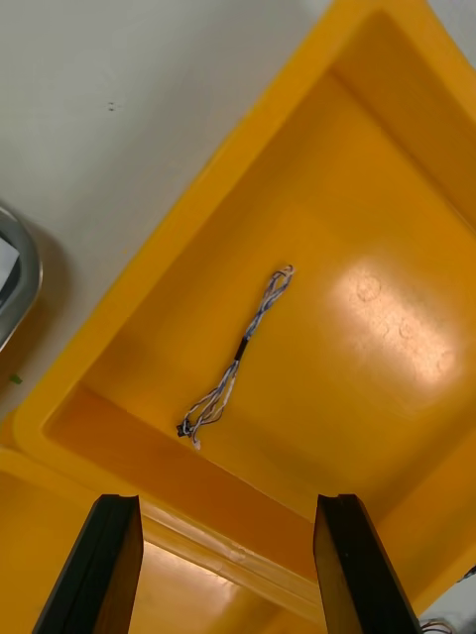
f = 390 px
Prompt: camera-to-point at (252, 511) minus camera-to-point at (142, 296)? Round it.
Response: 10 cm.

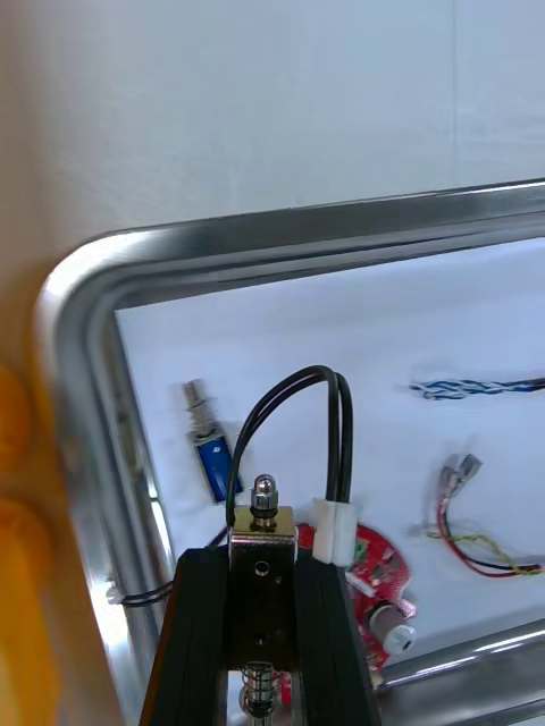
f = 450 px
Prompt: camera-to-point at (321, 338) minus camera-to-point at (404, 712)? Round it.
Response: -3 cm.

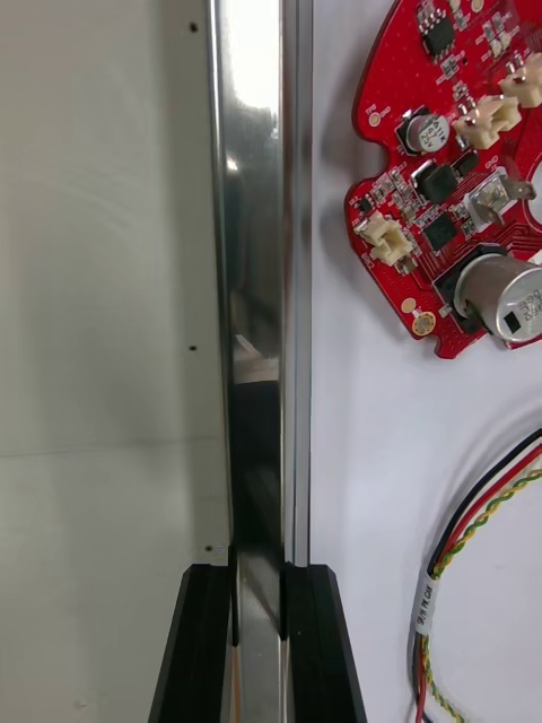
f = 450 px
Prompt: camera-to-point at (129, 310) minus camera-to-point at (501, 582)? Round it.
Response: -5 cm.

